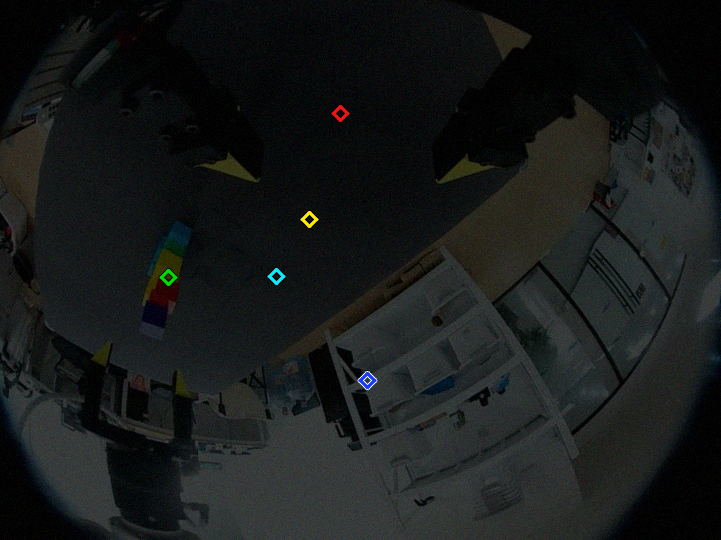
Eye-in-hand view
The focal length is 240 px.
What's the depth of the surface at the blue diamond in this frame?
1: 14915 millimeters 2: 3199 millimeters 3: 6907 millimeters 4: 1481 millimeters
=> 4
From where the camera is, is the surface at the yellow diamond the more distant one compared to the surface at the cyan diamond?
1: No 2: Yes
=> 1
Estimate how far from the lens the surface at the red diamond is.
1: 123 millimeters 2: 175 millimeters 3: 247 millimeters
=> 3
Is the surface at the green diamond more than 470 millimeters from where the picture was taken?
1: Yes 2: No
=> 2
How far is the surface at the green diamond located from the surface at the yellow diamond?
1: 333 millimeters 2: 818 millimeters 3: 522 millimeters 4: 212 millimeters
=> 4
